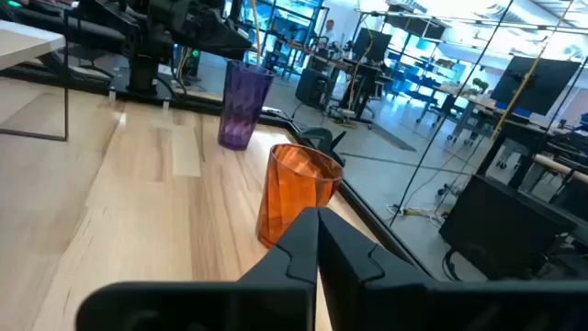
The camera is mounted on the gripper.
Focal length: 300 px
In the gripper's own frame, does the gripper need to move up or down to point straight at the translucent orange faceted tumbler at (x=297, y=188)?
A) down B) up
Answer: A
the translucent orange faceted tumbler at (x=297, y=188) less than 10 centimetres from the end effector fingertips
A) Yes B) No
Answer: B
